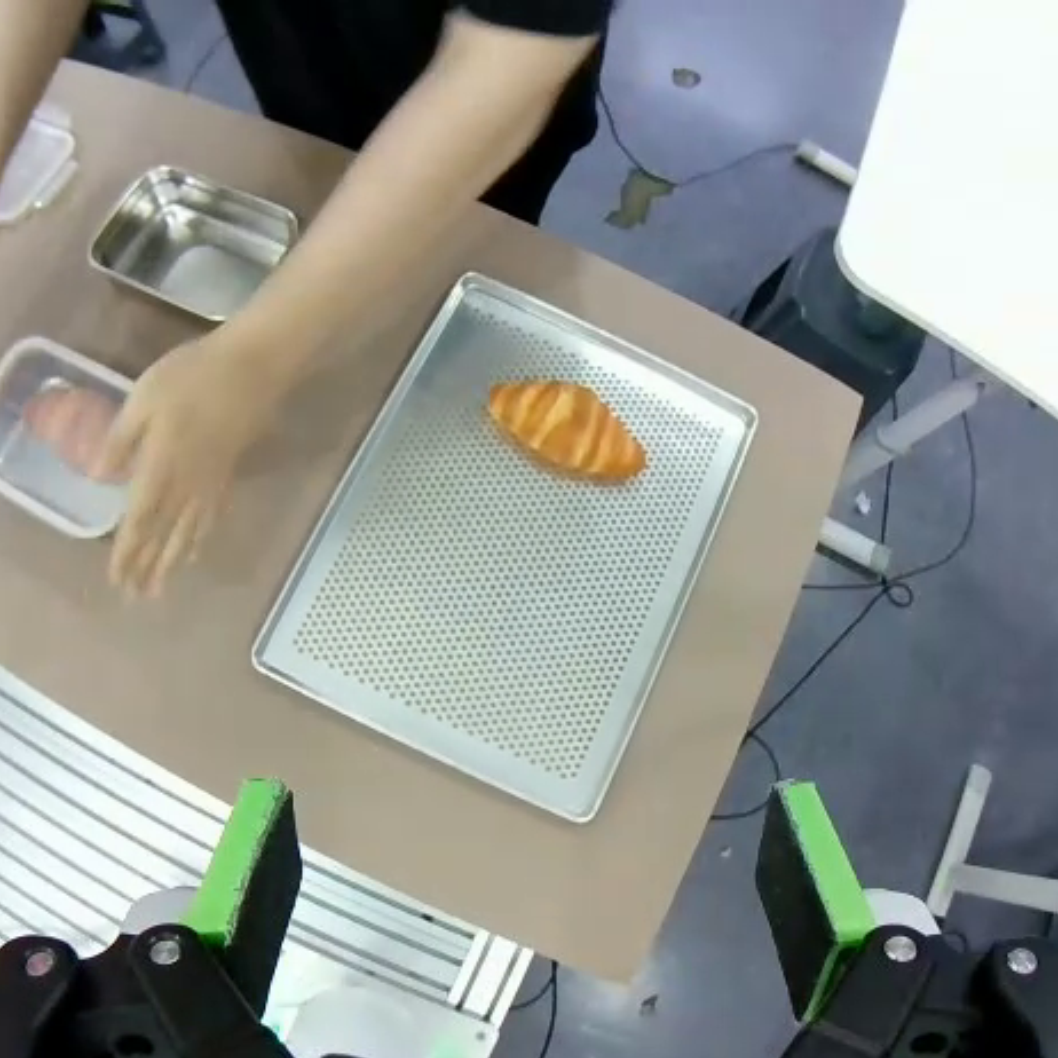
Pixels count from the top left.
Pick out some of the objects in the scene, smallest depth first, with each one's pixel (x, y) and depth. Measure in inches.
croissant: [74, 422]; 24.6 in
croissant: [566, 427]; 26.7 in
perforated metal tray: [482, 610]; 26.9 in
rectangular metal container: [186, 239]; 28.5 in
black trash bin: [807, 305]; 52.4 in

